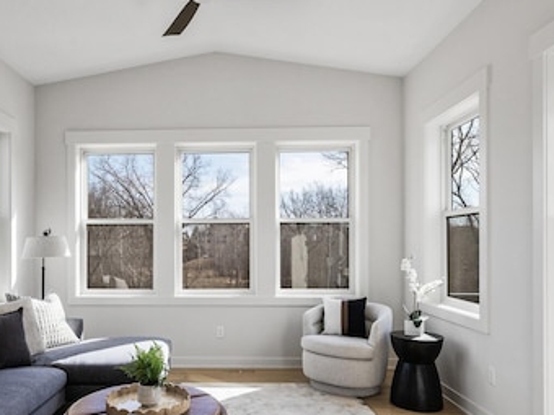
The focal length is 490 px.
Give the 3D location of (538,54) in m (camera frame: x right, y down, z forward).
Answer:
(1.43, -0.84, 3.04)

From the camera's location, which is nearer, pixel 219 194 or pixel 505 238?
pixel 505 238

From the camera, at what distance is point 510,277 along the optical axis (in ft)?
10.7

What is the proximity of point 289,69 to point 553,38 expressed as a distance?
2534 millimetres

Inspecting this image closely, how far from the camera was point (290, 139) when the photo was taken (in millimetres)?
4961

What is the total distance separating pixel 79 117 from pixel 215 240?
1851mm

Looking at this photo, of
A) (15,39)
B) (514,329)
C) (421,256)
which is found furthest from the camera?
(421,256)

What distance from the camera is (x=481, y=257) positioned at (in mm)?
3589

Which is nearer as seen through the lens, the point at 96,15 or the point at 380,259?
the point at 96,15

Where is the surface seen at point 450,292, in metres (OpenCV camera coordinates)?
(1.43, 0.73, 4.30)

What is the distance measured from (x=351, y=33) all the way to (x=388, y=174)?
1.42 meters

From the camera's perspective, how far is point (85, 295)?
470 cm

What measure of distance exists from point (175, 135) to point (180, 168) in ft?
1.12

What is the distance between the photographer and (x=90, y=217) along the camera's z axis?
16.0 ft

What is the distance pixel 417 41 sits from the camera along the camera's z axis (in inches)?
172

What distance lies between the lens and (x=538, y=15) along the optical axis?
3.10 metres

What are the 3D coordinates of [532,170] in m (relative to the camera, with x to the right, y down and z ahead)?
(1.45, -0.20, 3.10)

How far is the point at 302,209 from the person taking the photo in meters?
5.08

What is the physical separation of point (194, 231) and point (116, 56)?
5.98 feet

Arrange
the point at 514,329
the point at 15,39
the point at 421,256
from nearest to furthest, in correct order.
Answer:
the point at 514,329, the point at 15,39, the point at 421,256

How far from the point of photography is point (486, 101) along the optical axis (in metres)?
3.62

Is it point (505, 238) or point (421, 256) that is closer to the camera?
point (505, 238)

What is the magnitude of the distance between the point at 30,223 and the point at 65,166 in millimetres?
673
